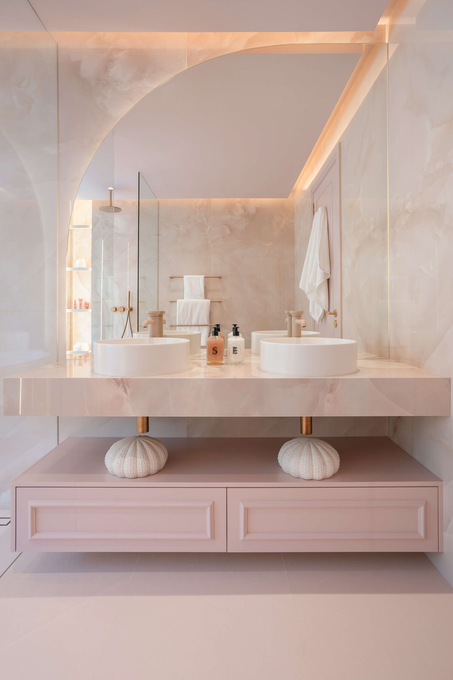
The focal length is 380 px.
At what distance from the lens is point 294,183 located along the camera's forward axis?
6.69 ft

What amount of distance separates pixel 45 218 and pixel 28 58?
857 mm

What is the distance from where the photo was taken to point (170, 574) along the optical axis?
161 centimetres

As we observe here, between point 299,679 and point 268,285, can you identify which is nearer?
point 299,679

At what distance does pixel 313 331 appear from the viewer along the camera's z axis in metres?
2.08

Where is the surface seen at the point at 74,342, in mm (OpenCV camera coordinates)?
(-871, 12, 2168)

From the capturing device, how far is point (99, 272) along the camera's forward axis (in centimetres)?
215

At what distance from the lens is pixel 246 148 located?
206 centimetres

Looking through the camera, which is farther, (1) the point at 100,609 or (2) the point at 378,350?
(2) the point at 378,350

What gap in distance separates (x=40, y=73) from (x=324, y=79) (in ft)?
5.10

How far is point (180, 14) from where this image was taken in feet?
6.11

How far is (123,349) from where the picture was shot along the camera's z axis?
1.57 metres

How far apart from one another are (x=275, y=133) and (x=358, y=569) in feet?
7.11

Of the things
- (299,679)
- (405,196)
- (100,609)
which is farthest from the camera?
(405,196)

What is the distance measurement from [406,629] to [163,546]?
0.93m

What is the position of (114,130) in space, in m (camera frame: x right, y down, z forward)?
(-0.62, -1.16, 2.10)

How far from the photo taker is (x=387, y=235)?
81.6 inches

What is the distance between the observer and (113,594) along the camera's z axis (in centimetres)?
149

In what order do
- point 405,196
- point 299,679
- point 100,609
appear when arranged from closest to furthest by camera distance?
point 299,679 < point 100,609 < point 405,196

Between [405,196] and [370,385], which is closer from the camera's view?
[370,385]

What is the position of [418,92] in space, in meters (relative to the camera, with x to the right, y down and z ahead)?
(0.88, -1.13, 1.73)

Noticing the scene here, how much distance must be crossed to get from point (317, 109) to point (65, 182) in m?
1.44

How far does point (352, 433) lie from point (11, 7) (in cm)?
288
